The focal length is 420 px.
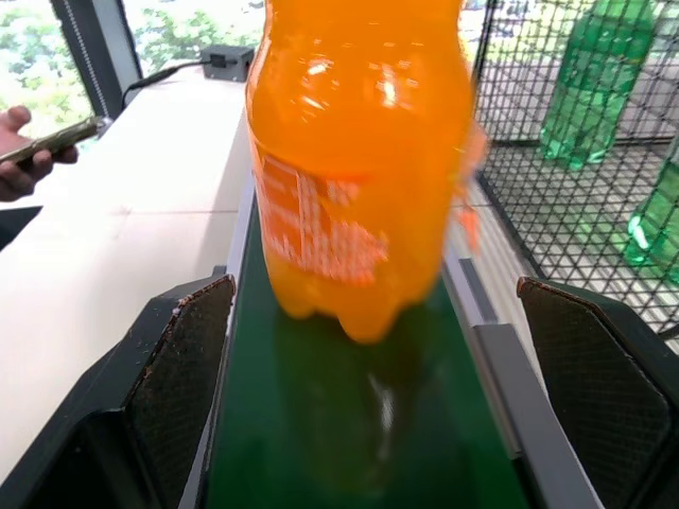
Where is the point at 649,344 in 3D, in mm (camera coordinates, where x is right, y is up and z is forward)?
(49, -14, 65)

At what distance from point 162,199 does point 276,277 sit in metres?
0.253

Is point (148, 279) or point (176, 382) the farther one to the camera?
point (148, 279)

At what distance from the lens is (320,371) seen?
0.133m

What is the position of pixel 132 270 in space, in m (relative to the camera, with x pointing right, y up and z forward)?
(-0.141, -0.010, 0.283)

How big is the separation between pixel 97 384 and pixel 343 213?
64 mm

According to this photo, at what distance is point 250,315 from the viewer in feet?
0.491

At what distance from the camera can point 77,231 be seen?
321mm

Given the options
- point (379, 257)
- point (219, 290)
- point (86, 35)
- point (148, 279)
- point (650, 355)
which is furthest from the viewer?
point (86, 35)

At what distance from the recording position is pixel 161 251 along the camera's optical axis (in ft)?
0.979

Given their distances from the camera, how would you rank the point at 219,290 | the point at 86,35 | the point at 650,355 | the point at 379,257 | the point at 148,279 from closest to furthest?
the point at 650,355 → the point at 219,290 → the point at 379,257 → the point at 148,279 → the point at 86,35

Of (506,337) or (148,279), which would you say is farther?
(148,279)

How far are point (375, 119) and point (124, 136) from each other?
17.32 inches

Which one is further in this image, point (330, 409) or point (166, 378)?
point (330, 409)

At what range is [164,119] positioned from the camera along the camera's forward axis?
47.8 centimetres

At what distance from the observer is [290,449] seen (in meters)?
0.116

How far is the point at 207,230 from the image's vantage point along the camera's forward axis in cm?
31.5

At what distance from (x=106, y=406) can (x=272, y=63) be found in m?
0.080

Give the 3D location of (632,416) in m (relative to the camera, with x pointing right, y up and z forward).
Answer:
(0.044, -0.024, 0.063)

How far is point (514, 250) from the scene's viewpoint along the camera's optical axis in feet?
0.957

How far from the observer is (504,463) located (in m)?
0.112

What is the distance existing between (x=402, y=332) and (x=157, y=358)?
9.6cm

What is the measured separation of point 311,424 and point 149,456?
6.6 centimetres
